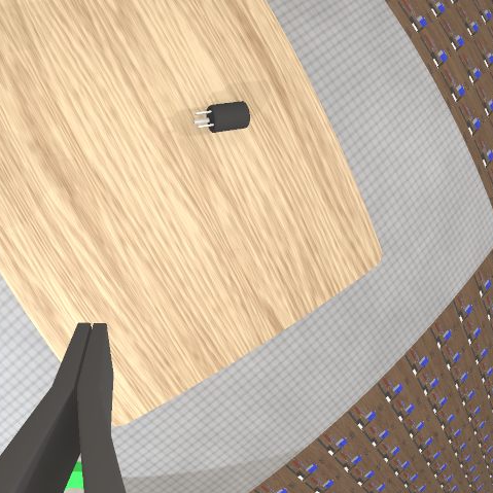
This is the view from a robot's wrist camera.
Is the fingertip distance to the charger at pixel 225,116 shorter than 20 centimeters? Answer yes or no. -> no
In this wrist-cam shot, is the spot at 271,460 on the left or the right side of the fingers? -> right
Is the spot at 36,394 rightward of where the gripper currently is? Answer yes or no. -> no
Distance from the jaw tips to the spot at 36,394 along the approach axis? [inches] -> 7.5
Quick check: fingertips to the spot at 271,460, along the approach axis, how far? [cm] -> 19.8
